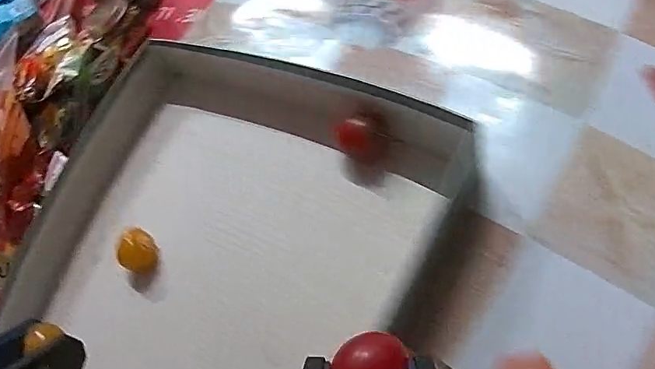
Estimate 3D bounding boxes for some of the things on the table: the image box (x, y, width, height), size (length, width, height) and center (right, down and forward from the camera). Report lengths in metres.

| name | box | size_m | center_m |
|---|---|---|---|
| brown round fruit | [116, 227, 43, 48] | [0.021, 0.018, 0.024] | [-0.095, 0.034, 0.235] |

